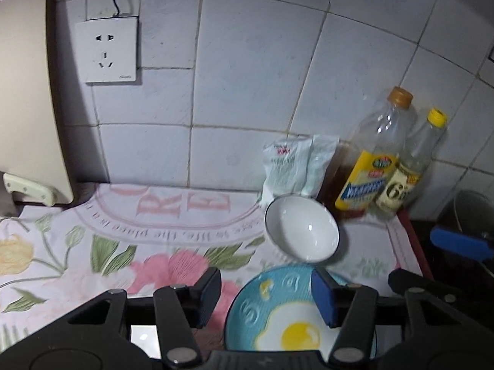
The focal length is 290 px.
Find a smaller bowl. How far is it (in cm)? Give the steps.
Location: (299, 225)
Opposite edges: (266, 210), (337, 246)
Apparent size = sqrt((337 - 266)**2 + (246 - 210)**2) = 80 px
Real size ~ 11.9 cm
Distance = focal length * real size / apparent size = 290 * 11.9 / 80 = 43.1 cm
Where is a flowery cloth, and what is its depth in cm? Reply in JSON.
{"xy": [27, 270], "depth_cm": 31.8}
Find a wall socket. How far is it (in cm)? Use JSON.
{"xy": [105, 43], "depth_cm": 27.4}
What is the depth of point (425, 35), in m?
0.305
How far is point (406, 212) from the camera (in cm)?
57.0
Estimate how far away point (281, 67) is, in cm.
34.6
